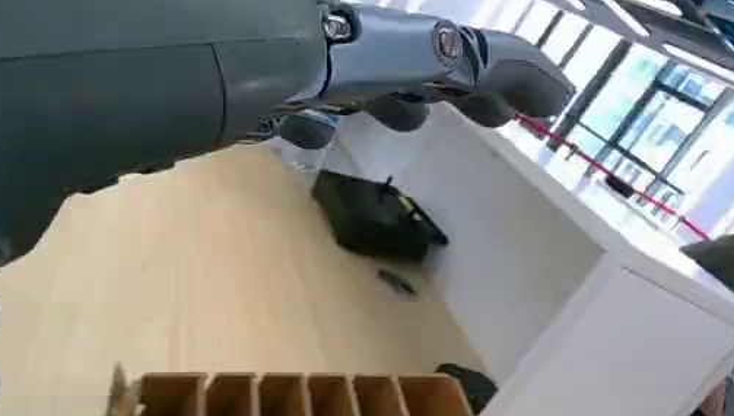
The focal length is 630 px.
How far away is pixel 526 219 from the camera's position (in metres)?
0.773

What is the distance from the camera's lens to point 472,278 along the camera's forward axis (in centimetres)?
81.8

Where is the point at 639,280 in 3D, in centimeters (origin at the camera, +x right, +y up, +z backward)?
(19.4, -5.2, -42.6)

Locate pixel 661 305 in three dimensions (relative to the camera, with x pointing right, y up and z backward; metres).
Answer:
(0.220, -0.072, -0.444)

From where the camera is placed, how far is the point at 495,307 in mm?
761

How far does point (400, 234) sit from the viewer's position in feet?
2.770

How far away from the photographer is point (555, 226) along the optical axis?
0.726 meters

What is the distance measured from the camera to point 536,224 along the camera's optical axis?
75.6 cm

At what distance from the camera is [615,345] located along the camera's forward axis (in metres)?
0.450

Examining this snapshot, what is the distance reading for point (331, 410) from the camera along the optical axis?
33.0cm

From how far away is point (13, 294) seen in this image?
16.69 inches

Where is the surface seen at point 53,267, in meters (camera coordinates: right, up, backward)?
(-0.227, -0.044, -0.471)
